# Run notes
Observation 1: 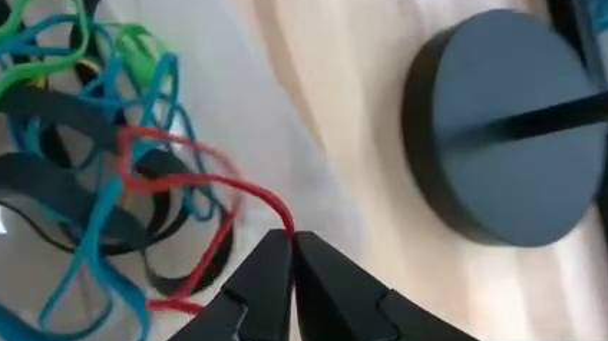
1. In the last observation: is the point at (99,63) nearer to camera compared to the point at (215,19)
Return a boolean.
true
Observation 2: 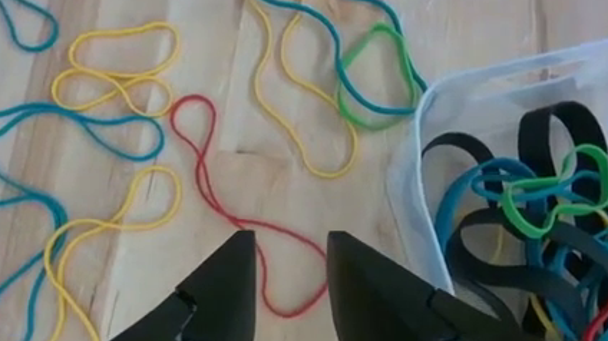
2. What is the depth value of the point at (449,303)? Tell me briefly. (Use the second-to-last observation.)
Around 29.7cm.
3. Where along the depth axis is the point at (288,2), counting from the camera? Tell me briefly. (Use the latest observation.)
About 29.4cm from the camera.
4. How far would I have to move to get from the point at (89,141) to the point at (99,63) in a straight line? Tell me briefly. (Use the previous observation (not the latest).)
Close to 3.2cm.
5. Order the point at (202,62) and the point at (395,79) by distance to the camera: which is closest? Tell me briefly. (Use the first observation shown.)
Pretty sure it's the point at (202,62).
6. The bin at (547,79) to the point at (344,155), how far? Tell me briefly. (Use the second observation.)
Roughly 13.5cm.
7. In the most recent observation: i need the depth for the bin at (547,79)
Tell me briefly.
Its depth is about 29.9cm.
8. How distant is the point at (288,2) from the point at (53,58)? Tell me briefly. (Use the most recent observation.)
Approximately 14.9cm.
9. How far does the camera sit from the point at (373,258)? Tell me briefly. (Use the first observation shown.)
The camera is 27.5cm from the point at (373,258).
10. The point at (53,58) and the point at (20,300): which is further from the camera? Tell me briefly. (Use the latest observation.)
The point at (53,58) is further away.
